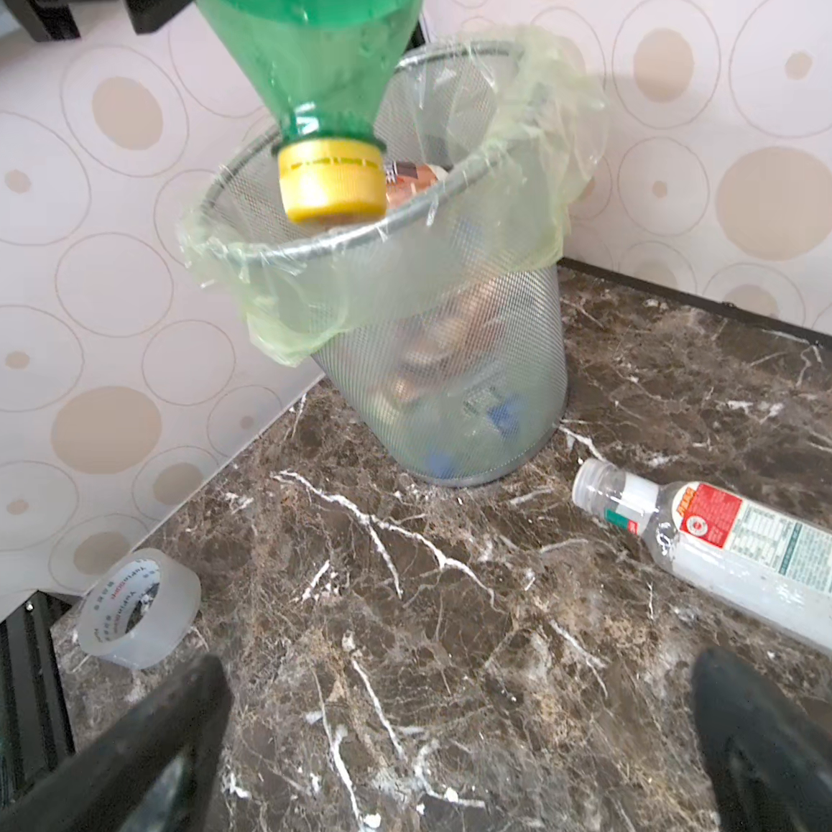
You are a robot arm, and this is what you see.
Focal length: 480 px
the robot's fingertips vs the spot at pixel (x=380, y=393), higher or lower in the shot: lower
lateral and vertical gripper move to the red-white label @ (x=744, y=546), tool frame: right: 186 mm; down: 132 mm
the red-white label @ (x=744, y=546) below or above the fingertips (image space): above
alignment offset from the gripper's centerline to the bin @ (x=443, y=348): left: 13 mm; down: 38 mm
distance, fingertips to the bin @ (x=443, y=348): 274 mm
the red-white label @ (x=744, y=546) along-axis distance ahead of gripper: 181 mm
